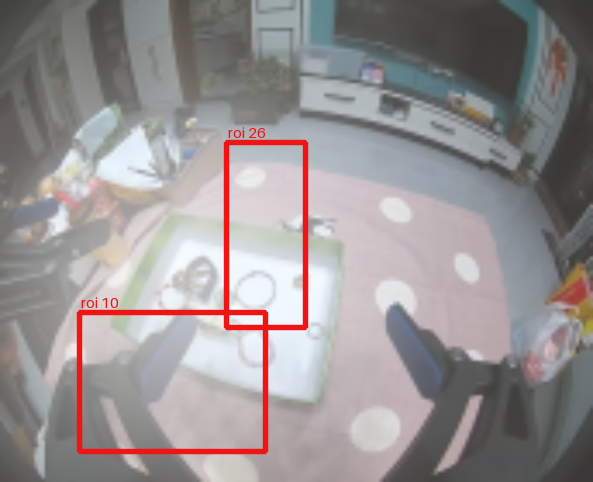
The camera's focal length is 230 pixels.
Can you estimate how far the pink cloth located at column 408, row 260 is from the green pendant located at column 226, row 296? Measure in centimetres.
31.0 cm
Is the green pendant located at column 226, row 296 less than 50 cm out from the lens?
Yes
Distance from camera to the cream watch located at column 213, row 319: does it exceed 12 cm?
Yes
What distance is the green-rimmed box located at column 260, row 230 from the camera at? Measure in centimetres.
31.9 cm
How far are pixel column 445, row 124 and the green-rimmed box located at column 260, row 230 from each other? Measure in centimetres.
177.9 cm
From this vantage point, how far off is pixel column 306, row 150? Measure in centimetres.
139.5 cm
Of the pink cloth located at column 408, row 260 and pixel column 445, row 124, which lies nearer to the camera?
The pink cloth located at column 408, row 260
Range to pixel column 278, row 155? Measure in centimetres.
135.1 cm
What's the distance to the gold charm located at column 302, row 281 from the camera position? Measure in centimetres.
34.1 cm
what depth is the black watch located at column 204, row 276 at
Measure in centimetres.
34.3 cm
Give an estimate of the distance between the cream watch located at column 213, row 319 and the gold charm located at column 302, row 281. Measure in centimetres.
14.6 cm
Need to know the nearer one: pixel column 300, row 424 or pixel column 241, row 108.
Pixel column 300, row 424
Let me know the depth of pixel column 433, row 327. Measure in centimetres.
29.2 cm
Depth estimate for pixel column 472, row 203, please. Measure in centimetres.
116.3 cm
